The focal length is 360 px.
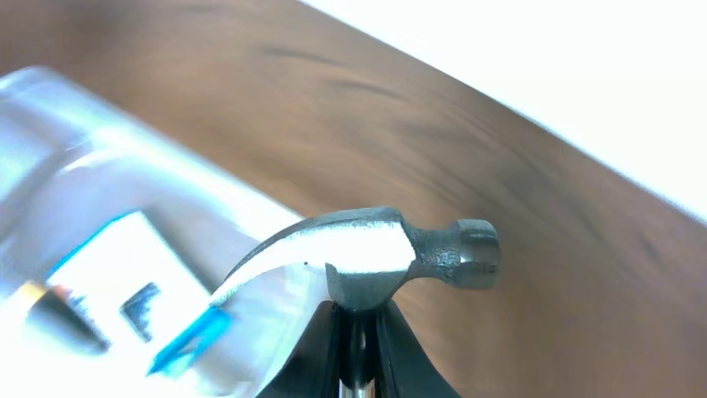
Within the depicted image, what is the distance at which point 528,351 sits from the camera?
36.3cm

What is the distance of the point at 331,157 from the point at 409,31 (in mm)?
175

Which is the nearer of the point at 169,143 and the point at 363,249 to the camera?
the point at 363,249

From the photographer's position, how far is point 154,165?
15.12 inches

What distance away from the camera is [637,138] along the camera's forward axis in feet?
1.272

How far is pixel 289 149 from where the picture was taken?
40.5 cm

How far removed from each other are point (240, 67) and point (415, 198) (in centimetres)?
26.1

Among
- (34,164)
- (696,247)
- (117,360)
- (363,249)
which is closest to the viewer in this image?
(363,249)

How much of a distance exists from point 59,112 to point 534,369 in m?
0.574

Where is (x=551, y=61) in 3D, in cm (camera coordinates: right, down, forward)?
(20.5, -13.8, 36.1)

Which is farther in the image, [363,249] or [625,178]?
[625,178]

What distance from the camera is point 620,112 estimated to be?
1.216 ft

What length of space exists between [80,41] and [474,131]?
48.4 cm

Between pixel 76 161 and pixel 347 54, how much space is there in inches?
12.94

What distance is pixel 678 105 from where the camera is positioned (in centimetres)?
33.5

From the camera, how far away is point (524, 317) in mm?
373

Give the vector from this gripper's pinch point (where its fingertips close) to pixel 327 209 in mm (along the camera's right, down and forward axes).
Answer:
(-24, -22, 294)

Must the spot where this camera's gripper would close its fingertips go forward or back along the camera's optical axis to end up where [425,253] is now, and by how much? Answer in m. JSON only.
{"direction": "back", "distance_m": 0.018}

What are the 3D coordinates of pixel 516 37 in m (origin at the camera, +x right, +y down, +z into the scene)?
(0.167, -0.161, 0.358)

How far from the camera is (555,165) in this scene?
43.2cm

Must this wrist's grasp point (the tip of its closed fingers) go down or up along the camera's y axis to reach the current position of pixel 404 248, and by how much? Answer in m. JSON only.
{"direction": "up", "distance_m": 0.024}

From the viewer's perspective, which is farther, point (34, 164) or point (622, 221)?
point (622, 221)

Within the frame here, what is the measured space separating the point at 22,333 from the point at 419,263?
1.354 ft

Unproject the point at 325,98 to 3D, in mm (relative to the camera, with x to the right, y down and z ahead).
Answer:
(-30, -118, 429)

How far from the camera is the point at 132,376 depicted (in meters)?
0.323

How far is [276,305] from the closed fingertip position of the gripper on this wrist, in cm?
27.7

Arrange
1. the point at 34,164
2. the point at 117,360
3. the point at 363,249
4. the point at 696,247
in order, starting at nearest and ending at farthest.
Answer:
the point at 363,249 → the point at 117,360 → the point at 34,164 → the point at 696,247
